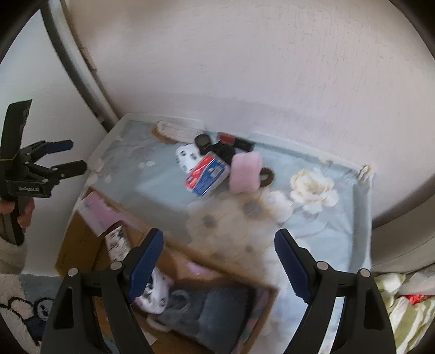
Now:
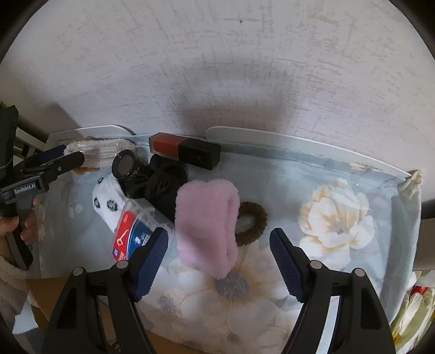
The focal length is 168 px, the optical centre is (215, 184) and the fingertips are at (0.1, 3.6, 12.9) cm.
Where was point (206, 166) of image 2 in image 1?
[247, 150]
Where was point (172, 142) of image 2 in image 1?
[231, 136]
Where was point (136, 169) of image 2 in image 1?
[209, 144]
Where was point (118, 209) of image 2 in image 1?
[197, 158]
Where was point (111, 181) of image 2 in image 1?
[194, 146]
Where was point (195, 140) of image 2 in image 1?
[242, 138]
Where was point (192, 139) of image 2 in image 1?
[241, 138]
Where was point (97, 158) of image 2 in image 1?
[178, 136]
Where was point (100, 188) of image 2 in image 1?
[186, 147]
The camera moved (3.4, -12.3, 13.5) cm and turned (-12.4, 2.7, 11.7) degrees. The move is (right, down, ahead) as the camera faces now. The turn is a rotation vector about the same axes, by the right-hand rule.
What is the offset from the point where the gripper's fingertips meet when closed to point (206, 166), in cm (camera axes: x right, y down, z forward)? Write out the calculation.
Same point in image 1: (247, 150)
Lens distortion: small
With the camera's turn undone = (247, 150) rotated by (12.4, -2.7, -11.7) degrees = (229, 105)
Parallax in y = 105 - 166 = -61 px
Pixels from centre = 105 - 184 = -79 px
Depth = (focal length * move down - pixels from centre * move ahead) / parallax = (168 * (-12.3) - (-79) * 13.5) / (-61) = (-2066.4 - (-1066.5)) / (-61) = -999.9 / (-61) = 16.4 cm
Right of the camera = (x - centre x) * depth / focal length = (206 - 215) * 16.4 / 168 = -0.9 cm
Down from the camera = (y - centre y) * depth / focal length = (166 - 184) * 16.4 / 168 = -1.8 cm
Offset = (right, down, depth) - fingertips = (-0.9, -1.8, 16.4) - (0.1, 3.6, 12.9) = (-1.0, -5.4, 3.5) cm
Would closing now pinch that exact spot? no
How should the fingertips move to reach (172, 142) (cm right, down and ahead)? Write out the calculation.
Same point in image 1: (231, 136)
Lens distortion: small
With the camera's turn undone = (231, 136) rotated by (12.4, -2.7, -11.7) degrees = (209, 92)
Parallax in y = 92 - 142 = -50 px
Pixels from centre = 92 - 184 = -92 px
Depth = (focal length * move down - pixels from centre * move ahead) / parallax = (168 * (-12.3) - (-92) * 13.5) / (-50) = (-2066.4 - (-1242)) / (-50) = -824.4 / (-50) = 16.5 cm
Right of the camera: about -4.5 cm
Down from the camera: about -4.4 cm
Offset = (right, down, depth) - fingertips = (-4.5, -4.4, 16.5) - (0.1, 3.6, 12.9) = (-4.6, -8.0, 3.6) cm
Would closing now pinch that exact spot? no
